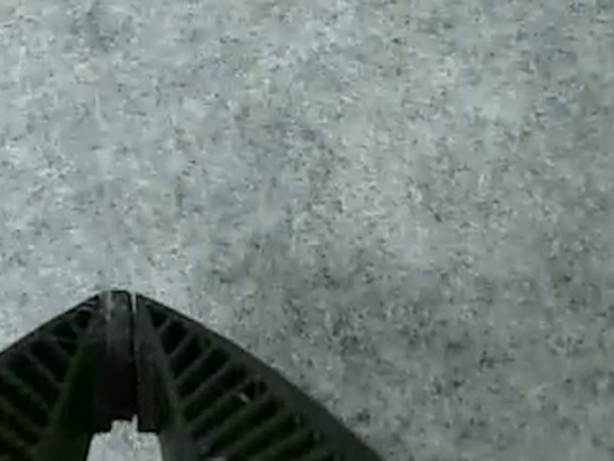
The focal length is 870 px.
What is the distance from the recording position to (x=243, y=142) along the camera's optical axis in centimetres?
16.5

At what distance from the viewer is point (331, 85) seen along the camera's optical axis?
167mm

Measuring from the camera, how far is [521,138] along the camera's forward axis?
0.164 meters

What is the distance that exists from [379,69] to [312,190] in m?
0.027

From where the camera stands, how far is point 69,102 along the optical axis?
0.167 meters

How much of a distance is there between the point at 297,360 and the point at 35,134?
6.7 centimetres

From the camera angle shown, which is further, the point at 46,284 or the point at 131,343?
the point at 46,284

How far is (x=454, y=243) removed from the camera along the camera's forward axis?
160 millimetres

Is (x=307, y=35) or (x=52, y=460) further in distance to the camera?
(x=307, y=35)

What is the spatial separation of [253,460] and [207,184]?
76 millimetres

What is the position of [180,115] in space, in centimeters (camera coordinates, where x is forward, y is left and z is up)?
(16.6, 2.4, 2.2)

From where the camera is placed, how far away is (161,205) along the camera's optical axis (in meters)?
0.162

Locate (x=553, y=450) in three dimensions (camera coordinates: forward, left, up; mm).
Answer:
(152, -39, -35)

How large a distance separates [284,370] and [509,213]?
0.048m

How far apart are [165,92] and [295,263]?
4.2cm

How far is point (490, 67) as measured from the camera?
0.168 meters

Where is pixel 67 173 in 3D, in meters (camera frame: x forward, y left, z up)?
(0.163, 0.046, 0.011)

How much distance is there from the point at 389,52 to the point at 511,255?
0.044 m

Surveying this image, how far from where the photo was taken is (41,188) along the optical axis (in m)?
0.163

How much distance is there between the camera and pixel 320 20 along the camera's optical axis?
17.1 centimetres

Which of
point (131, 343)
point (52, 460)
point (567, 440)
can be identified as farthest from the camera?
point (567, 440)

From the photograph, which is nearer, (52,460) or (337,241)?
(52,460)

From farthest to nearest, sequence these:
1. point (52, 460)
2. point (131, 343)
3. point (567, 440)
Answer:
point (567, 440) → point (131, 343) → point (52, 460)
